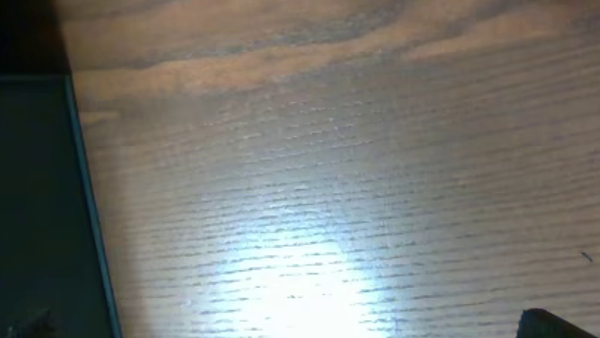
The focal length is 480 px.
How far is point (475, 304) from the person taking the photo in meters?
0.221

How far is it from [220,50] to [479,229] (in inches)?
5.57

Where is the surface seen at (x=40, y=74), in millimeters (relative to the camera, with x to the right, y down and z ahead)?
(-134, -49, 242)

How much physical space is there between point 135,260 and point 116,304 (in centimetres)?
3.1

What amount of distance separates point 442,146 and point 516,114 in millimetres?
32

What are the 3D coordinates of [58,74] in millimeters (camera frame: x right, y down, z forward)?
(-123, -48, 240)

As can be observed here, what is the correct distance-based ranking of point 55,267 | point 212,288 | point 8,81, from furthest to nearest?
point 212,288
point 55,267
point 8,81

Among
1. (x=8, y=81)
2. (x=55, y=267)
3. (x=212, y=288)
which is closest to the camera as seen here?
(x=8, y=81)

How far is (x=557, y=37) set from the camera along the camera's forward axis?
0.631 ft

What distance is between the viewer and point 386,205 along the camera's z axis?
0.220 meters

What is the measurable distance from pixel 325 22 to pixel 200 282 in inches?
5.65

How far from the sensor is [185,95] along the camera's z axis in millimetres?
228

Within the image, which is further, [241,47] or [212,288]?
[212,288]

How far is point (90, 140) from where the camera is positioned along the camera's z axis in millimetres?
244

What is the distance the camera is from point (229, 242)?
240 mm

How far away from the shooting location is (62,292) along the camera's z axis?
0.741 ft

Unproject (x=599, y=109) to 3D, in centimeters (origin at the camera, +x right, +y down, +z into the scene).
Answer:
(11.9, -2.4, 19.5)

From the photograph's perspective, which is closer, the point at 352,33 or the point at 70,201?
the point at 352,33

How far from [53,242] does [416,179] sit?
0.173 m

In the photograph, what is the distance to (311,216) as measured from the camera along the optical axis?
0.228 metres

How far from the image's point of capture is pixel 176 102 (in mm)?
230
